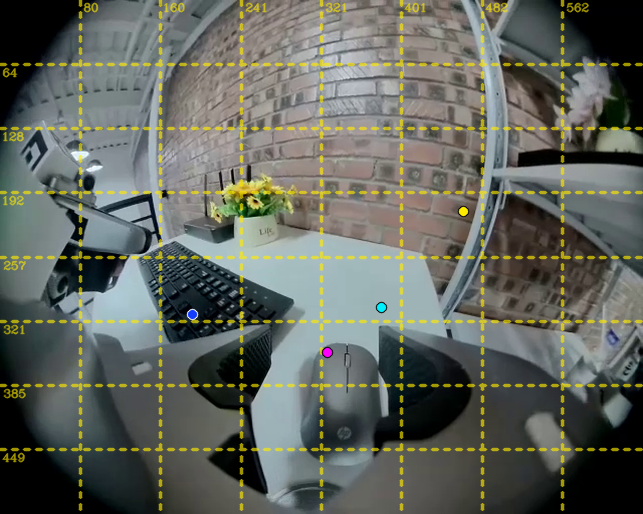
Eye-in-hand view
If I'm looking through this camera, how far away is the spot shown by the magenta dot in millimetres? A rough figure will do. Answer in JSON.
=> {"answer_mm": 119}
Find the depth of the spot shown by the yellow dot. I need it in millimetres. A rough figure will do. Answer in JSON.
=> {"answer_mm": 307}
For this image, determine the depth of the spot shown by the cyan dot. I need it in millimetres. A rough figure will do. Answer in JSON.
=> {"answer_mm": 215}
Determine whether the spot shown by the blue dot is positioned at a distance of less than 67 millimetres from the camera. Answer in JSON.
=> {"answer": false}
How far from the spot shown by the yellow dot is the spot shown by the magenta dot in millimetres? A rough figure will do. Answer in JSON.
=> {"answer_mm": 455}
